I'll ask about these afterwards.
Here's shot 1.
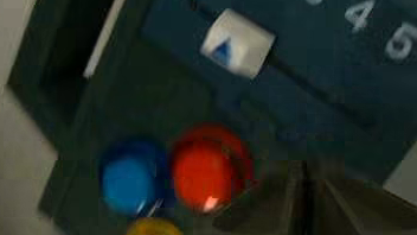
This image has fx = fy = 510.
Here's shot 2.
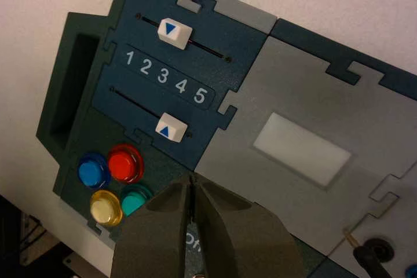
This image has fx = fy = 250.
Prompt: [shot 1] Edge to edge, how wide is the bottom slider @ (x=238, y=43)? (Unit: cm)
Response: 2.0

